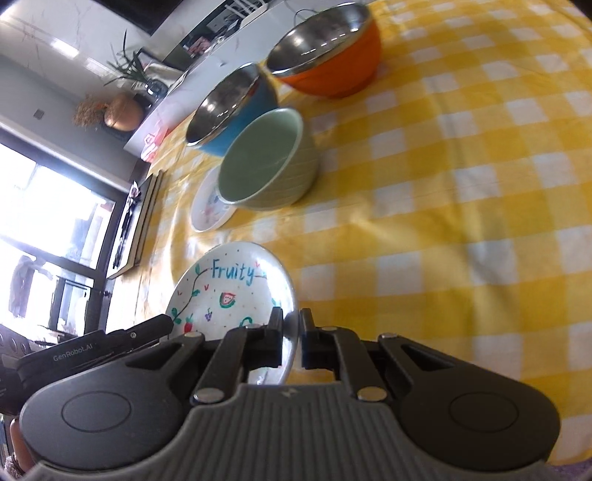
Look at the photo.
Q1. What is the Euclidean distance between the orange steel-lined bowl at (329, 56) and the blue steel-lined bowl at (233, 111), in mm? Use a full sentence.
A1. The distance separating the orange steel-lined bowl at (329, 56) and the blue steel-lined bowl at (233, 111) is roughly 110 mm.

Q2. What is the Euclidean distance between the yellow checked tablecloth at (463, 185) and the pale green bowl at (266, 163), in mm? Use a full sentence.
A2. The distance separating the yellow checked tablecloth at (463, 185) and the pale green bowl at (266, 163) is roughly 180 mm.

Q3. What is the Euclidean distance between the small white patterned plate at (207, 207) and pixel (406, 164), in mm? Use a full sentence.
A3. The distance separating the small white patterned plate at (207, 207) and pixel (406, 164) is roughly 247 mm.

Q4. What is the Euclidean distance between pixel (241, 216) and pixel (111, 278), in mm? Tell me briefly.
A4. The distance separating pixel (241, 216) and pixel (111, 278) is roughly 399 mm.

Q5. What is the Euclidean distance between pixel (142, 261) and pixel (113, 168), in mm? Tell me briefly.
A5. The distance separating pixel (142, 261) and pixel (113, 168) is roughly 2338 mm.

